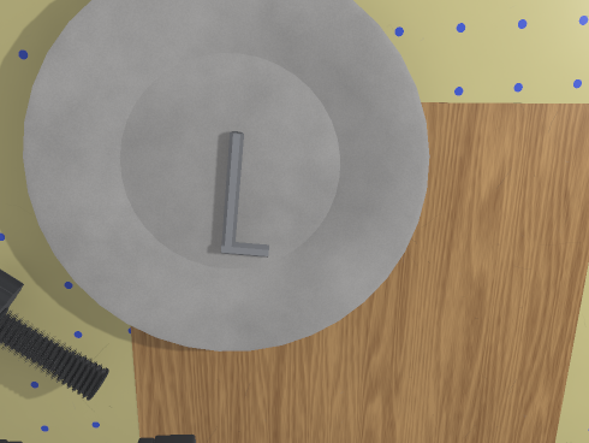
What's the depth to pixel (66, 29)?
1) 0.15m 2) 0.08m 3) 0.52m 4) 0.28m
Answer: 4
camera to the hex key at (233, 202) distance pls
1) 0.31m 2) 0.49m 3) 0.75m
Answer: 1
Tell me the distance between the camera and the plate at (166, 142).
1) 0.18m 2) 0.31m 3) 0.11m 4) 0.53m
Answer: 2
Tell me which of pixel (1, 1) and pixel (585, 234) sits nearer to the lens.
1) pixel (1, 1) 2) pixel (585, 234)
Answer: 1
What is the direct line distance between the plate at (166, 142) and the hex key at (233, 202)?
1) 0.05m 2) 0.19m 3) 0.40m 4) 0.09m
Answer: 1
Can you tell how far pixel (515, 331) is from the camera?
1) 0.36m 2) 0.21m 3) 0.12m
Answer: 1
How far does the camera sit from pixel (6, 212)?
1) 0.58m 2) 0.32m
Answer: 2
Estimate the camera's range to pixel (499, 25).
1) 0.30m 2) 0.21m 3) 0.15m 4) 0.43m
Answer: 1
